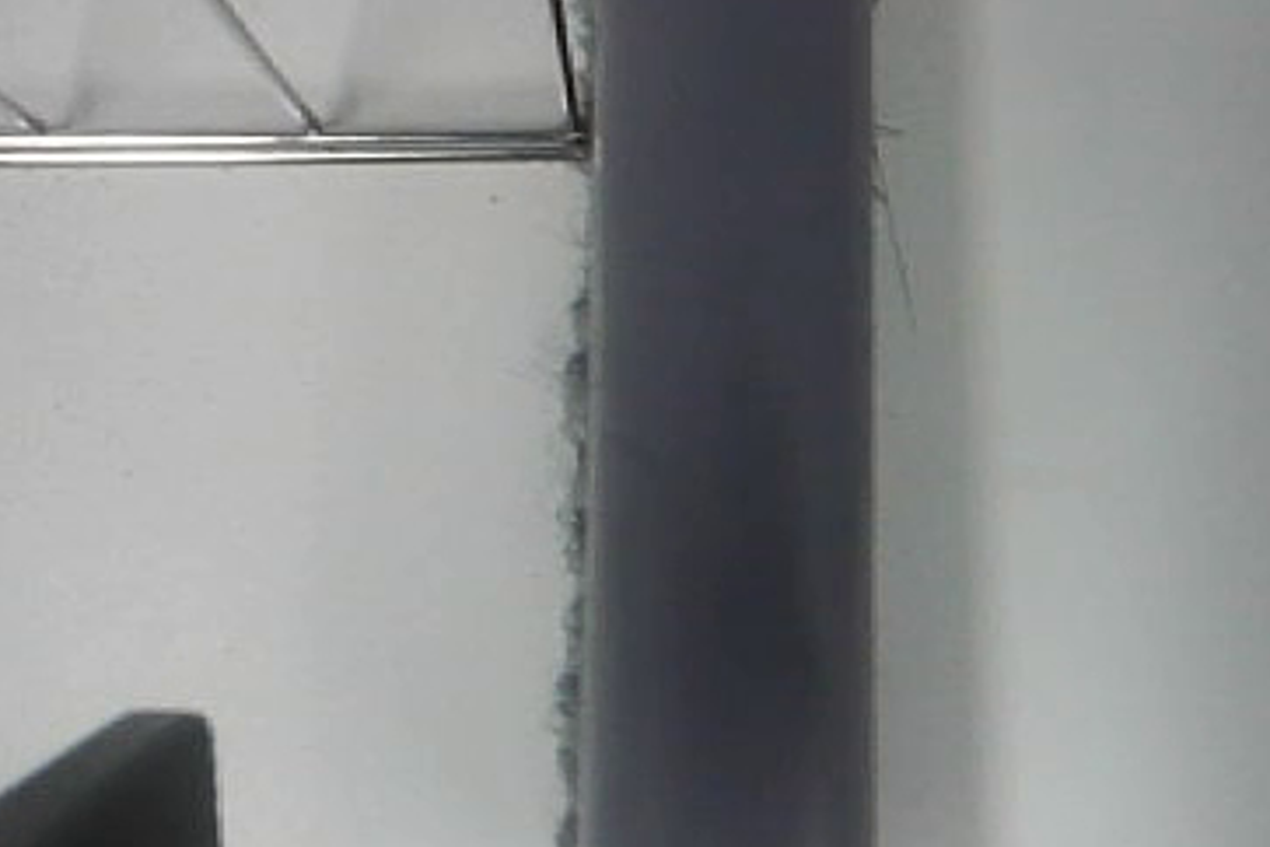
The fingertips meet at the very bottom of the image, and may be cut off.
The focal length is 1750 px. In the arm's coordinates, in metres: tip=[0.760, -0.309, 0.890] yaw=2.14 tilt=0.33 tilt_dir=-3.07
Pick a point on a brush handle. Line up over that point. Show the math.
Brush handle: at (732, 509)
Spot straight below the gripper: (750, 677)
Gap right in the picture ≈ -0.001 m
Gap up in the picture ≈ 0.015 m
Picture right, in the arm's axes = (cos(yaw), sin(yaw)) = (cos(2.14), sin(2.14)) = (-0.539, 0.842)
Picture up, in the arm's axes = (-sin(yaw), cos(yaw)) = (-0.842, -0.539)
Move = gap right × picture right + gap up × picture up = -0.001 × (-0.539, 0.842) + 0.015 × (-0.842, -0.539) = (-0.012, -0.009) m
Target = tip + move = (0.760, -0.309) + (-0.012, -0.009) = (0.748, -0.318) m
Length of the move = √((-0.012)² + (-0.009)²) = 0.015 m
Lined up before moving (within 0.02 m)? 0.015 < 0.02, so yes
